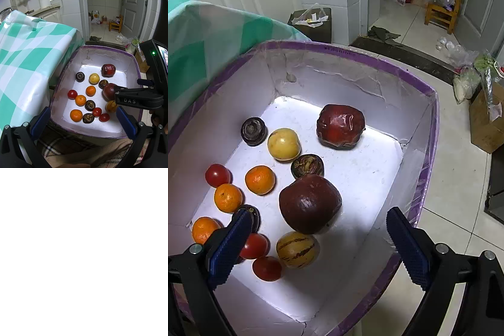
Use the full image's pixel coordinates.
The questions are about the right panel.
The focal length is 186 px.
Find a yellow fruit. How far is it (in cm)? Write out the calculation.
Position in the image: (283, 144)
Endpoints: (278, 128), (289, 161)
Apparent size = sqrt((289 - 278)**2 + (161 - 128)**2) = 35 px
Physical size ~ 4.6 cm
Distance = focal length * physical size / apparent size = 186 * 4.6 / 35 = 24.4 cm
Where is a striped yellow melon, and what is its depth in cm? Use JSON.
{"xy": [298, 249], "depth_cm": 17.7}
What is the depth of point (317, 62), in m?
0.216
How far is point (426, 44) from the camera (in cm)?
103.3
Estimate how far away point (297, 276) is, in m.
0.198
